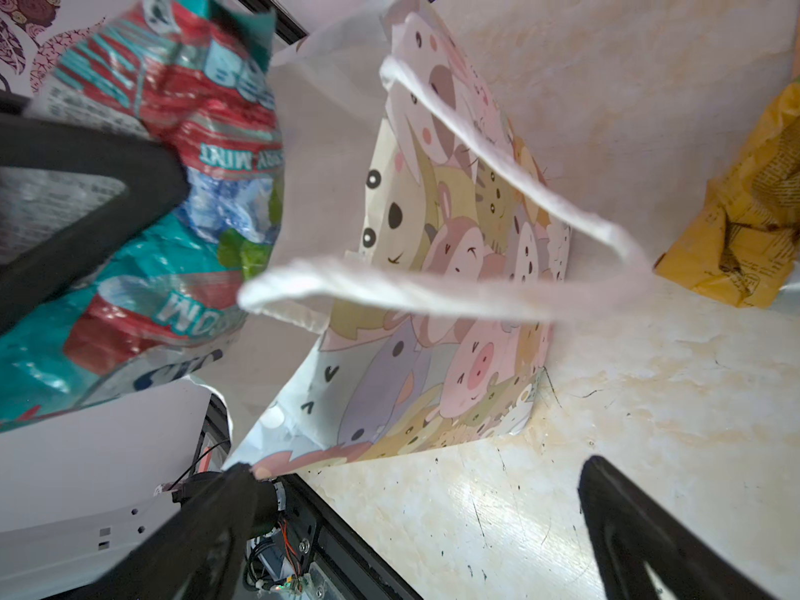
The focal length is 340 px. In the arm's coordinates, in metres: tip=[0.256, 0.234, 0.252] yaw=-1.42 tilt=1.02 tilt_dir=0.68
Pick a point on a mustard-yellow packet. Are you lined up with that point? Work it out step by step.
Mustard-yellow packet: at (795, 242)
Going straight down, the gripper lands at: (599, 438)
Offset right in the image ≈ 0.133 m
Offset up in the image ≈ 0.105 m
Image right, in the arm's axes = (cos(yaw), sin(yaw)) = (cos(-1.42), sin(-1.42)) = (0.150, -0.989)
Image up, in the arm's axes = (-sin(yaw), cos(yaw)) = (0.989, 0.150)
Move = offset right · image right + offset up · image up = 0.133 · (0.150, -0.989) + 0.105 · (0.989, 0.150) = (0.124, -0.116) m
Goal = tip + move = (0.256, 0.234) + (0.124, -0.116) = (0.380, 0.118) m
Distance to move = √(0.124² + (-0.116)²) = 0.170 m
Lined up (within 0.02 m)? 0.170 ≥ 0.02, so no
